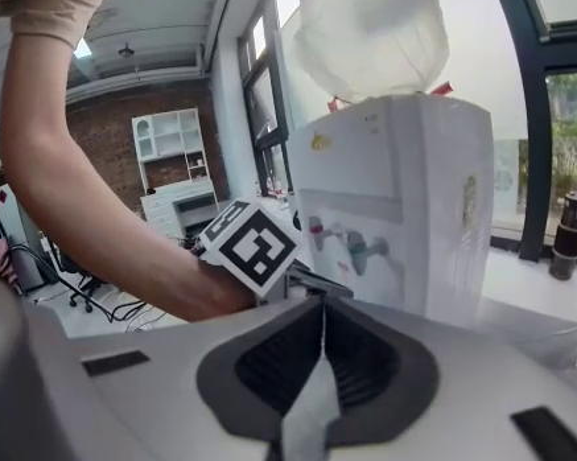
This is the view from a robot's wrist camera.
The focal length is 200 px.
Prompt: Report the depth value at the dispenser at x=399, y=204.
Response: 0.176 m.

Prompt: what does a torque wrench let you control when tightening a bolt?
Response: how much torque you apply

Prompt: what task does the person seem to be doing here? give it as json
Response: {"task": "using a hand-held gripper near a water dispenser", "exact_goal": "unclear"}

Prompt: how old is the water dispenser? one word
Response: unknown

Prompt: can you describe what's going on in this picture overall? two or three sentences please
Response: it's a wide, distorted view from a gripper in a bright room with big dark-framed windows and a brick wall at the back. a bare arm reaches in from the left next to a cube with black and white marker patterns, and a white water dispenser stands just beyond it. there's also a white hutch with shelves and drawers against the far wall, and some loose black cables on the left.

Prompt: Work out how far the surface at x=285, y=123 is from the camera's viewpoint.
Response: 1.597 m.

